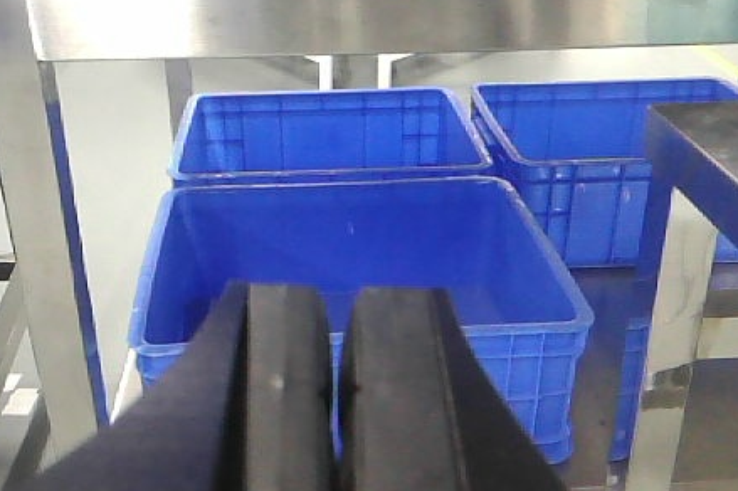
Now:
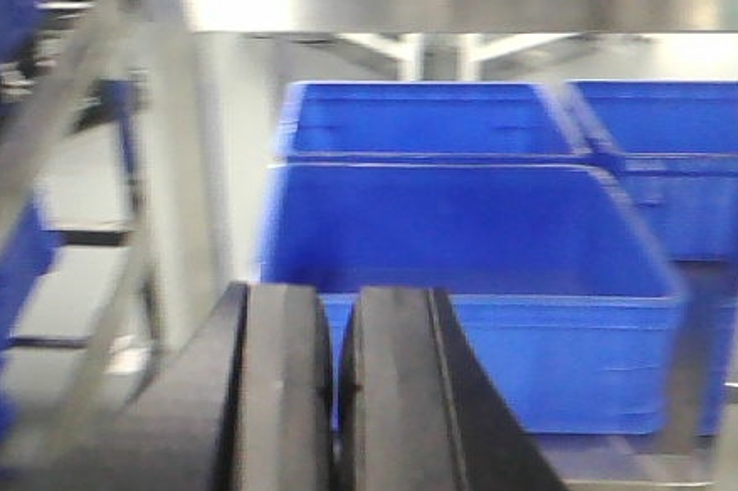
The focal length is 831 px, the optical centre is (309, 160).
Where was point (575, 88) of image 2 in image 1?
[479, 92]
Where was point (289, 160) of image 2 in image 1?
[185, 183]
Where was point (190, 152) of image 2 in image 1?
[52, 192]
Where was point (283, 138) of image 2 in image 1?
[178, 159]
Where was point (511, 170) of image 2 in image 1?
[417, 185]
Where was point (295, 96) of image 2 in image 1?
[189, 112]
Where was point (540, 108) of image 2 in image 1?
[445, 114]
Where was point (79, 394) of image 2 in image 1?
out of view
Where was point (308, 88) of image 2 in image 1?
[202, 102]
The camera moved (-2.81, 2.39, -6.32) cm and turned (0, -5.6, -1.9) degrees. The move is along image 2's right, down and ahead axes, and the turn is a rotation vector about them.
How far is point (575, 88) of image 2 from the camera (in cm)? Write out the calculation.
Same point in image 1: (479, 92)
Lens distortion: small
Corrected for the turn = (479, 92) rotated by (0, 5.6, 1.9) degrees = (568, 97)
Disparity in y = 97 − 88 = 9 px, too small to triangulate
Depth ≈ 131.9 cm
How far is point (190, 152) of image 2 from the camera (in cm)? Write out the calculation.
Same point in image 1: (52, 192)
Lens distortion: small
Corrected for the turn = (52, 192) rotated by (0, 5.6, 1.9) degrees = (138, 184)
Disparity in x = 138 − 190 = -52 px
Pixels from centre = 138 − 309 = -171 px
Depth = (focal length × move right − pixels from centre × move ahead) / disparity = (831 × (-2.81) − (-171) × (-6.32)) / (-52) = (-2335.11 − 1080.72) / (-52) = -3415.83 / (-52) = 65.7 cm
